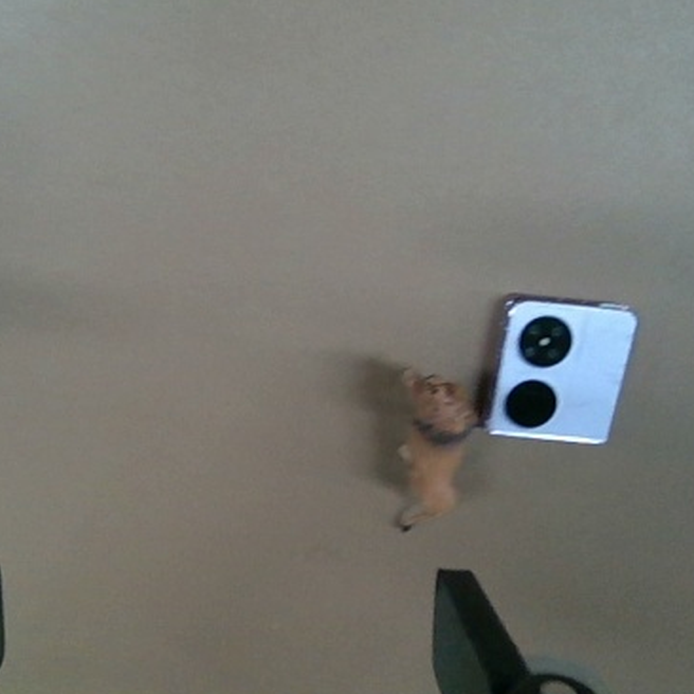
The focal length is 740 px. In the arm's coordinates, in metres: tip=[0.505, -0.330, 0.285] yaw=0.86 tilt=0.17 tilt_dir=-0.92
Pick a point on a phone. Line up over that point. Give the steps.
Phone: at (560, 363)
Going straight down, the gripper lands at: (265, 316)
Error right in the picture ~ 0.172 m
Error up in the picture ~ -0.025 m
Picture right, in the arm's axes = (cos(yaw), sin(yaw)) = (cos(0.86), sin(0.86)) = (0.652, 0.758)
Picture up, in the arm's axes = (-sin(yaw), cos(yaw)) = (-0.758, 0.652)
Move = error right * picture right + error up * picture up = 0.172 * (0.652, 0.758) + (-0.025) * (-0.758, 0.652) = (0.131, 0.114) m
Target = tip + move = (0.505, -0.330) + (0.131, 0.114) = (0.636, -0.216) m
Distance to move = sqrt(0.131**2 + 0.114**2) = 0.174 m
Already lined up (within 0.02 m)? 0.174 >= 0.02, so no
